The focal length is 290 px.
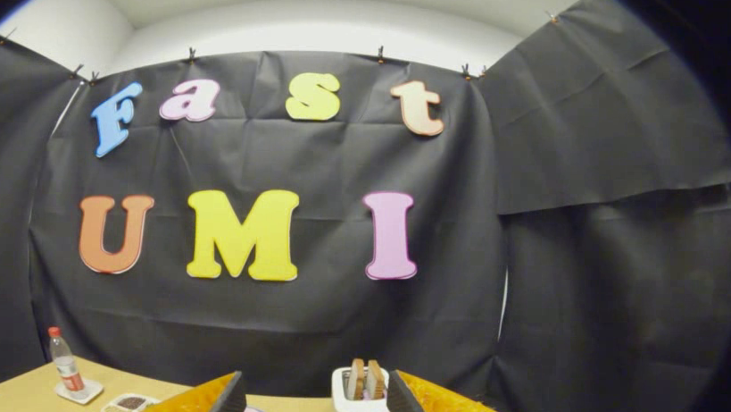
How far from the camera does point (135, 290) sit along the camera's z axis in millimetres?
640

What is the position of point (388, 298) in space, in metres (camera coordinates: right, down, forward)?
(0.075, 0.311, 0.819)

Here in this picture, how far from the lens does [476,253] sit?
899mm

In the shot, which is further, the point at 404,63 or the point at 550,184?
the point at 404,63

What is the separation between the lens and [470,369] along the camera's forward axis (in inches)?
31.28

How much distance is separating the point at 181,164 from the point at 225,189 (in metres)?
0.19

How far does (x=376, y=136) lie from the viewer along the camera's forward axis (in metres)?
0.97

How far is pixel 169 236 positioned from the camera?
2.371 ft

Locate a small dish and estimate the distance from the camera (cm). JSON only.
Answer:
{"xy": [128, 404], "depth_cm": 31.6}

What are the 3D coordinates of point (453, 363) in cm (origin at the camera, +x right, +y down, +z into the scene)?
(32.1, 57.8, 79.1)

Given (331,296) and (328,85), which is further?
(328,85)

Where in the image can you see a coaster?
[81,394]

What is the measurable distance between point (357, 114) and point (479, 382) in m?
1.19

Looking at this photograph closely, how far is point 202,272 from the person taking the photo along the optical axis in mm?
722

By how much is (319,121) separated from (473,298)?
2.802ft

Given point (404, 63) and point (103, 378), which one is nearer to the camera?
point (103, 378)

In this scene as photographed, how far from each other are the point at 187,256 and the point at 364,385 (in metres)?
0.64

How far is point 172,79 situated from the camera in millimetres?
872

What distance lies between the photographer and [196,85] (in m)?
0.89
